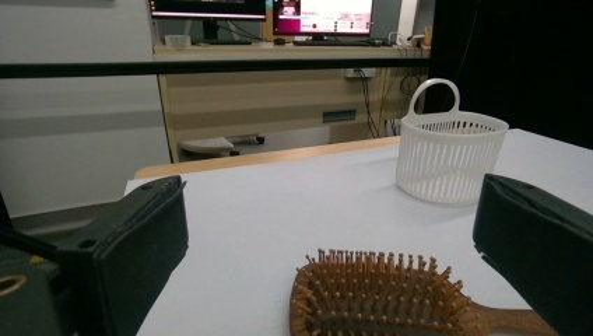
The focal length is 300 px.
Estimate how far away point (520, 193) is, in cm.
7.6
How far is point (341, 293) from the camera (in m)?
0.231
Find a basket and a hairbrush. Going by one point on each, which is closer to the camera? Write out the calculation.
Basket: at (449, 147), depth ≈ 34.4 cm
Hairbrush: at (382, 297), depth ≈ 22.5 cm
Compare the depths: 22.5 < 34.4
Answer: hairbrush
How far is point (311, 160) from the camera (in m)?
0.508
